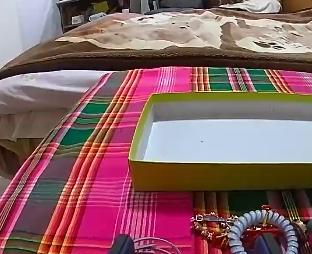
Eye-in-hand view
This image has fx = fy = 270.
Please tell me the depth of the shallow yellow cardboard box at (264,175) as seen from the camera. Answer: approx. 8.4 inches
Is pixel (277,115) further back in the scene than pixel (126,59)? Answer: no
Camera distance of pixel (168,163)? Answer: approx. 8.7 inches
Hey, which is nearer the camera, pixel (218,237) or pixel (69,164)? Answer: pixel (218,237)
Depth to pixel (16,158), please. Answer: approx. 31.5 inches
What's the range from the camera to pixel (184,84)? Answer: approx. 18.2 inches
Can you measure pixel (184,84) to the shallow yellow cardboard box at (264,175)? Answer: approx. 10.9 inches
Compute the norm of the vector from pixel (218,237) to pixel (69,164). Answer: approx. 7.2 inches
